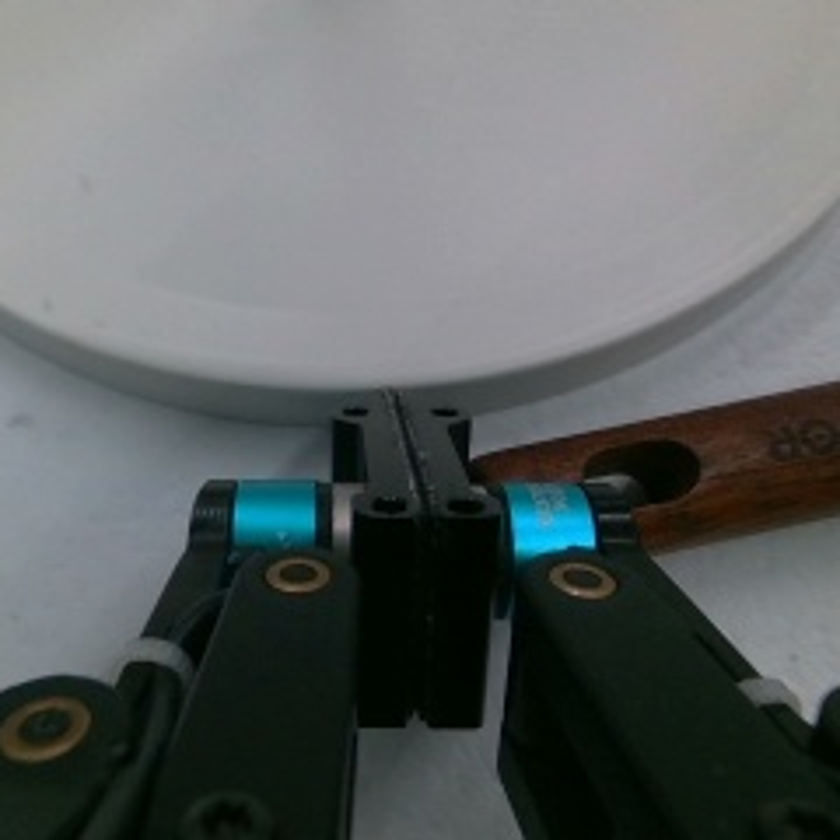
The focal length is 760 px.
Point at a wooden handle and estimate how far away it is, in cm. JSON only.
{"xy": [824, 449], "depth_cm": 8.9}
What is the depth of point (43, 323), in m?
0.114
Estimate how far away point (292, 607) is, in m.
0.061
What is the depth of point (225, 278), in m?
0.116
